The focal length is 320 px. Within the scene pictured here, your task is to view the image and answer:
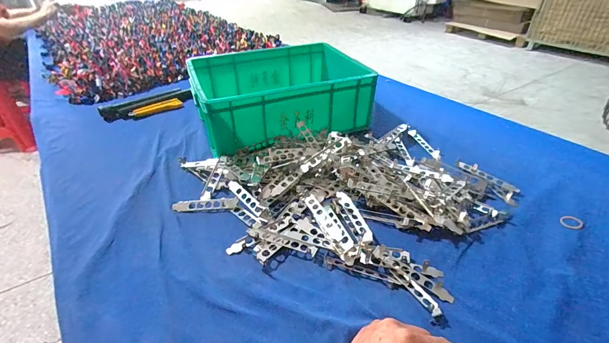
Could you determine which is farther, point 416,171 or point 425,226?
point 416,171

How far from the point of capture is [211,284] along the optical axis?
1.511ft

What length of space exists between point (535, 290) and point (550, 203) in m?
0.219

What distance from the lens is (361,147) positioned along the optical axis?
64.3 cm

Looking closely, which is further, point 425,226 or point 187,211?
point 187,211

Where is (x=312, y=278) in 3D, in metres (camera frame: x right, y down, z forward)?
(0.011, 0.155, 0.462)

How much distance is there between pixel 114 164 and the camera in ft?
2.357

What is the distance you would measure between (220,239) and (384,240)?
10.49 inches

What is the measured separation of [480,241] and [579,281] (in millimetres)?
129

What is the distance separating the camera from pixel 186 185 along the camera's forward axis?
0.642 meters

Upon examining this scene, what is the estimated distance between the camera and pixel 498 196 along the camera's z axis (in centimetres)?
60.5

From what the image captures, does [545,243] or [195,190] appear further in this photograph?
[195,190]

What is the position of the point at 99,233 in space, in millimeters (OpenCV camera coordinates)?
(-349, 105, 545)

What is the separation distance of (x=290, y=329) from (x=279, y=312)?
0.028m

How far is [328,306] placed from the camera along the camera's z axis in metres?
0.426

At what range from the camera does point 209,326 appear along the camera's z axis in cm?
41.1

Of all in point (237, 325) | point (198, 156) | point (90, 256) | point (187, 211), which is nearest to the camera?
point (237, 325)

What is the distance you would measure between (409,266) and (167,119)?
751mm

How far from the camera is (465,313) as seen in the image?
41.5 centimetres

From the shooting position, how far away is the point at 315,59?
0.963 meters

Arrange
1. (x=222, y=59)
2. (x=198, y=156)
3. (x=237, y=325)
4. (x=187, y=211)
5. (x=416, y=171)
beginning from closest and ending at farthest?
1. (x=237, y=325)
2. (x=187, y=211)
3. (x=416, y=171)
4. (x=198, y=156)
5. (x=222, y=59)

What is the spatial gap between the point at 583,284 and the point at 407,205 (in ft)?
0.841

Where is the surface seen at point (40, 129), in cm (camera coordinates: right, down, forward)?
(-70.1, -11.2, 84.8)
